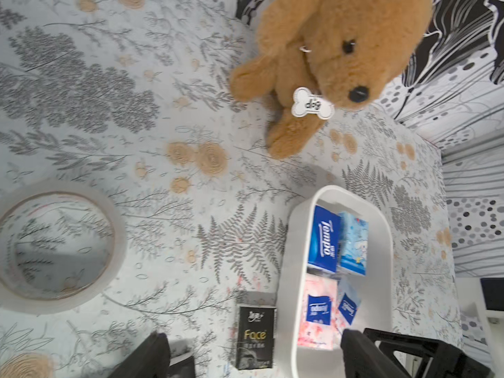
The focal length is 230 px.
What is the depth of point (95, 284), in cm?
19.1
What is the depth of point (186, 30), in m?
0.33
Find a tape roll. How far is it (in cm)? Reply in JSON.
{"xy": [49, 237], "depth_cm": 21.7}
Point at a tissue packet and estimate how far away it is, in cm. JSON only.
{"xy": [354, 234], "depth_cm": 31.7}
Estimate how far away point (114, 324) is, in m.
0.23
